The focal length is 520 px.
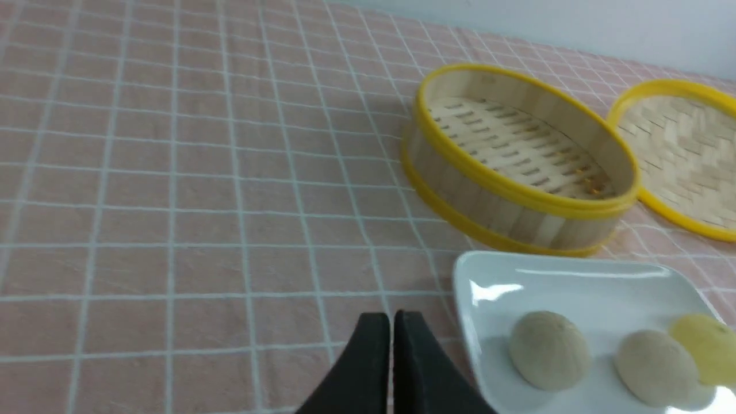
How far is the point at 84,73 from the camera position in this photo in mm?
475

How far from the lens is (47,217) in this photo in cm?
35.2

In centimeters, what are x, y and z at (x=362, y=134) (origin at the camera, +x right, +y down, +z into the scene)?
(-0.8, -8.1, 52.8)

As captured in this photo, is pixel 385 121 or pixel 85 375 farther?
pixel 385 121

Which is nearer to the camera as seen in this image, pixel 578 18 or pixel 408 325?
pixel 408 325

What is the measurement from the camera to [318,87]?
0.571 meters

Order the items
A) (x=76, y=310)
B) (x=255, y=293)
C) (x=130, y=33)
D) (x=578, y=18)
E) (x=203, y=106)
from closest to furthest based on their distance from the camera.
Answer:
(x=76, y=310), (x=255, y=293), (x=203, y=106), (x=130, y=33), (x=578, y=18)

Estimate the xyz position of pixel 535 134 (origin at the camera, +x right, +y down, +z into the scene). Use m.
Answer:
(0.181, -0.087, 0.572)

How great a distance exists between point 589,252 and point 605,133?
148 mm

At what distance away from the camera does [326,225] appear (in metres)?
0.418

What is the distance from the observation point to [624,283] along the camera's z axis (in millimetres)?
447

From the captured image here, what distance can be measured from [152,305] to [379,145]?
0.900ft

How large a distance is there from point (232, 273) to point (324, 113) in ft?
0.767

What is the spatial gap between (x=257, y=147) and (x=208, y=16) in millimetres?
250

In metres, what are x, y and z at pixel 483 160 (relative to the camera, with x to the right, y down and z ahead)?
(0.109, -0.051, 0.504)

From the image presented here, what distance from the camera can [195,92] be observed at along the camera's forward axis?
0.502 m

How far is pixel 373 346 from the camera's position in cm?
9.7

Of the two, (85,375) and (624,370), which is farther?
(624,370)

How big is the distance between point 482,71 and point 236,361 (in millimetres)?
407

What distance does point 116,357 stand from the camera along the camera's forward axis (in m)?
0.295

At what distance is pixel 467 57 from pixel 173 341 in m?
0.586

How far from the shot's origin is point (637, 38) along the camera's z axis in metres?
0.901

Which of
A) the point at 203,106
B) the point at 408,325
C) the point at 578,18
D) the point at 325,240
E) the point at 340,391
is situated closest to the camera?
the point at 340,391
